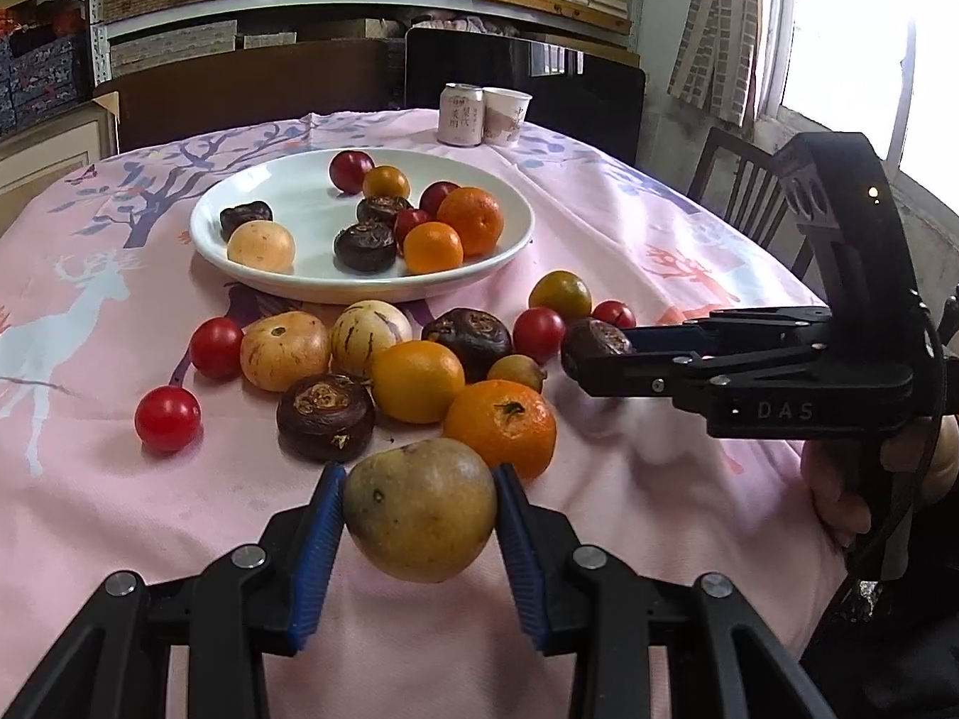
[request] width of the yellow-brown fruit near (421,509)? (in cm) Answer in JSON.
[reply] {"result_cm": 3.9}
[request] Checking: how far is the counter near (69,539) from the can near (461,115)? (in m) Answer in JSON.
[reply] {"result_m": 0.620}
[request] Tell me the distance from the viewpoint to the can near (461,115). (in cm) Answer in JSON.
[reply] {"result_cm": 53.3}
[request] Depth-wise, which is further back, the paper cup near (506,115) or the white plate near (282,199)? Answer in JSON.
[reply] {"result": "paper cup"}
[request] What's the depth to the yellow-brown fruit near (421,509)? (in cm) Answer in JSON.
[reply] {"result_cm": 9.9}
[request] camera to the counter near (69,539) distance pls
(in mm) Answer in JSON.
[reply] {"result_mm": 126}
